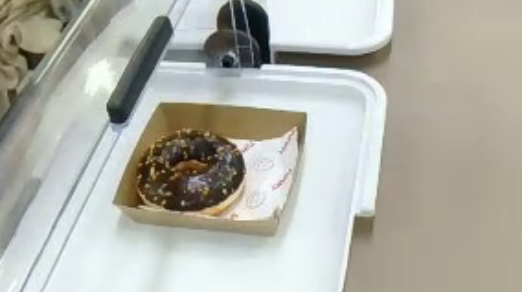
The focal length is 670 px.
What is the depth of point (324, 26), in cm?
72.2
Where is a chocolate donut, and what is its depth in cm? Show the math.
Position in the image: (192, 171)
Opposite edges: (137, 165), (243, 176)
Apparent span = sqrt((243 - 137)^2 + (176 - 165)^2) = 107 px
Physical span: about 9.2 cm
Depth = focal length * physical span / apparent span = 670 * 9.2 / 107 = 57.6 cm
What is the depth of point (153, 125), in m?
0.597
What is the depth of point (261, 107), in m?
0.632
